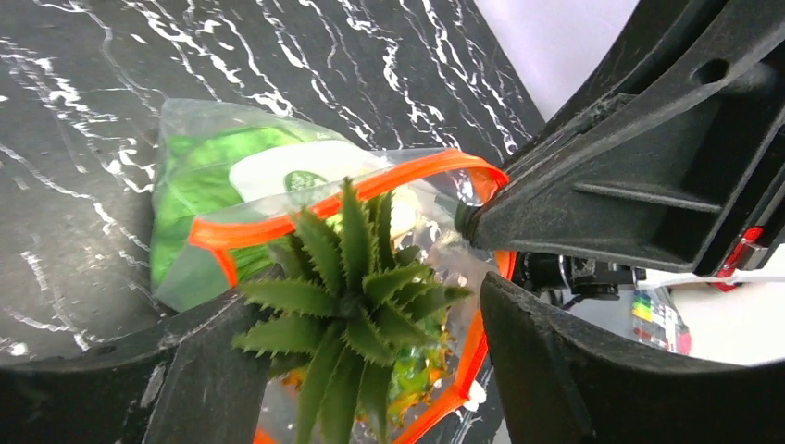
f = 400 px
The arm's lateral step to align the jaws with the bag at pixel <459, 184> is 2.6 cm right.
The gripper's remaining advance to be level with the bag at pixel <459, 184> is 1.2 cm.
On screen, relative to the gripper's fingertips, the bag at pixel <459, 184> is higher.
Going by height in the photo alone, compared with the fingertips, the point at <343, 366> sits lower.
